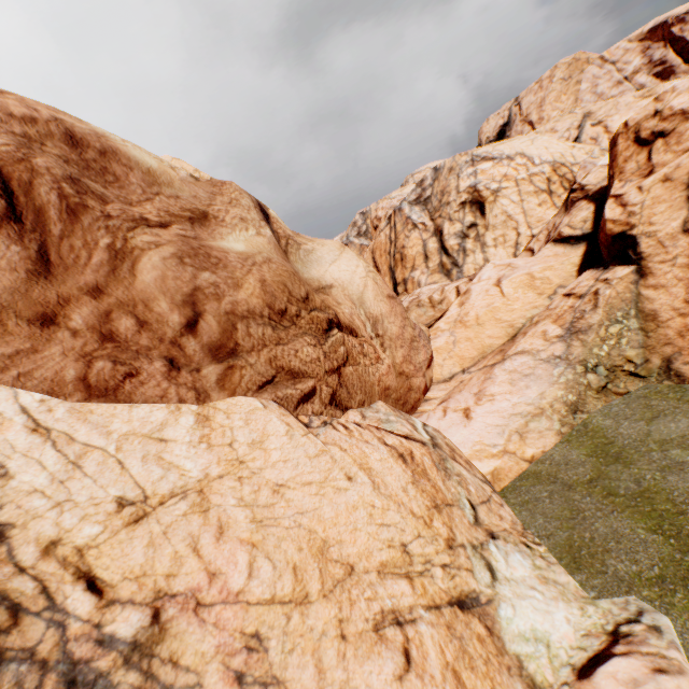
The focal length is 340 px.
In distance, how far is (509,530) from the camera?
298 inches

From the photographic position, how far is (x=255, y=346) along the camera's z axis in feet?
27.6

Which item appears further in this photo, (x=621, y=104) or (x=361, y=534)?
(x=621, y=104)

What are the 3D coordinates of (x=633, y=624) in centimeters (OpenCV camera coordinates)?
(426, 413, 508)

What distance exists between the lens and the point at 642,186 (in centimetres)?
1148

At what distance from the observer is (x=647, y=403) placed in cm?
1003

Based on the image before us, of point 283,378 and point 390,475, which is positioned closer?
point 390,475

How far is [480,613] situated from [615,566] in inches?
107

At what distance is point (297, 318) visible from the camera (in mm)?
9617

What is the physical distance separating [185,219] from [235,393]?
5107 millimetres

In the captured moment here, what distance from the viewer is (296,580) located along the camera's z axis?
16.5 feet

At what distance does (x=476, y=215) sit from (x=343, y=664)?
94.6 ft

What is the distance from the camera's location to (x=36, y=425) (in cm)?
554

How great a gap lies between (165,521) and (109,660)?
1727 mm

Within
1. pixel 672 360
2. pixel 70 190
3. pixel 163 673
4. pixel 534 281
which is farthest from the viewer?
pixel 534 281

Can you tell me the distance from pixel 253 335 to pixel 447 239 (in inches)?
931

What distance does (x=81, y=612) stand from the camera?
3.99 meters

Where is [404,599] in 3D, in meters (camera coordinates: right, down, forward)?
(0.91, 3.89, 5.27)

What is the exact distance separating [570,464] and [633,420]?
235cm

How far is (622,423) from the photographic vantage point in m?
9.79

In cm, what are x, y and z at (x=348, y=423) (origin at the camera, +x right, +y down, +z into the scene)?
(10, 200, 872)

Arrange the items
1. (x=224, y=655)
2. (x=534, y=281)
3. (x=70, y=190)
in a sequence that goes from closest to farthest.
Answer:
1. (x=224, y=655)
2. (x=70, y=190)
3. (x=534, y=281)

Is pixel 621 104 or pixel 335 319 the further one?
pixel 621 104
